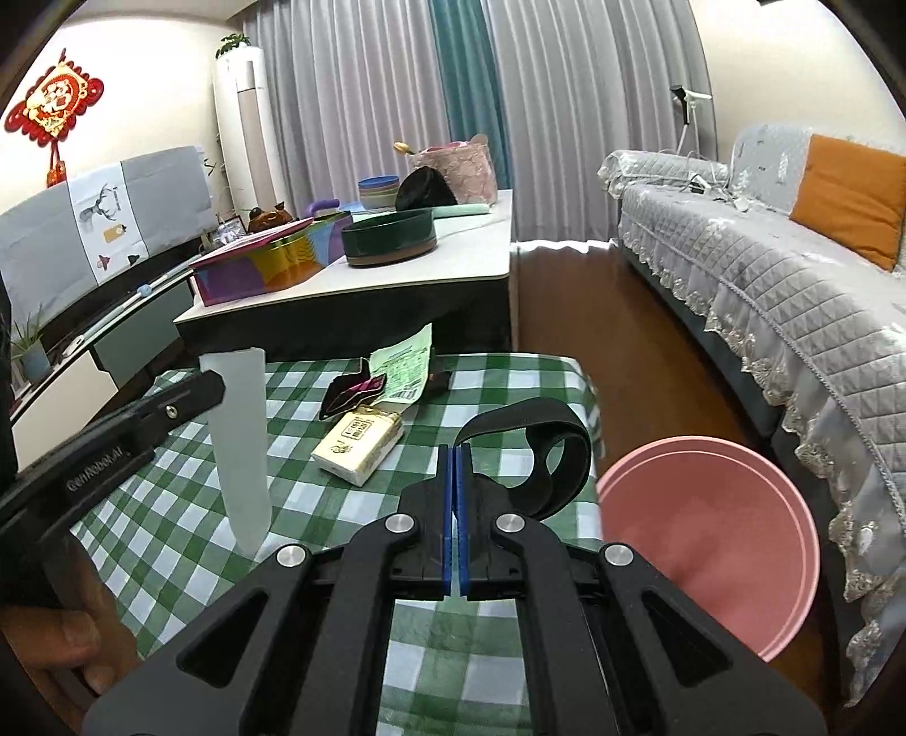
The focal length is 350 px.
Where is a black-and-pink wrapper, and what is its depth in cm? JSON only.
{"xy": [351, 394], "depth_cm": 34.1}
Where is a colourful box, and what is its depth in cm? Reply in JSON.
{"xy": [266, 266], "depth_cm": 43.9}
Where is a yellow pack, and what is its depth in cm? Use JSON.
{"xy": [360, 445], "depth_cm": 27.9}
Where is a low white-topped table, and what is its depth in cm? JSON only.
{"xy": [453, 261], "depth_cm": 43.1}
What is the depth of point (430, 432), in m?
0.319
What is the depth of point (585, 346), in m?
0.986
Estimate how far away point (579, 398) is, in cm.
33.0
